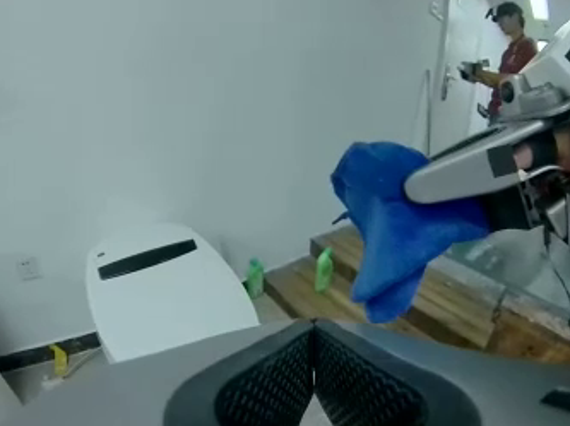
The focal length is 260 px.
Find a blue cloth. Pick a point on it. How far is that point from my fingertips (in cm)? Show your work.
Where the fingertips would meet: at (332, 307), depth ~ 11.0 cm
Blue cloth: at (404, 233), depth ~ 17.9 cm
Forward = object depth - fingertip depth = 17.9 - 11.0 = 6.9 cm
Right of the fingertips ~ 5.7 cm
Down from the fingertips ~ -2.1 cm
Straight-line distance = sqrt(forward**2 + right**2 + down**2) = sqrt(6.9**2 + 5.7**2 + (-2.1)**2) = 9.2 cm
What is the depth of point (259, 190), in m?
1.158
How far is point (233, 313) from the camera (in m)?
0.621
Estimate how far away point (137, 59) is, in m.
0.683
